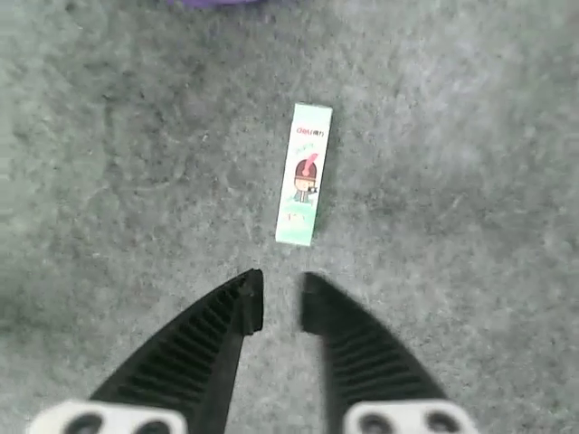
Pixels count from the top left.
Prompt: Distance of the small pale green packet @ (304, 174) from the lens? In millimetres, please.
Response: 185 millimetres

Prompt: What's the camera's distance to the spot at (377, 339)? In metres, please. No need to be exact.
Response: 0.10 metres

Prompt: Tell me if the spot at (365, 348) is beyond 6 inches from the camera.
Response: no

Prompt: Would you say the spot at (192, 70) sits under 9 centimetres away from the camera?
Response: no

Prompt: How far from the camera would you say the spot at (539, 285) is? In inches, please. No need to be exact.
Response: 8 inches

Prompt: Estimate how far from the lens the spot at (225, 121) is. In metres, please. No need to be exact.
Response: 0.19 metres

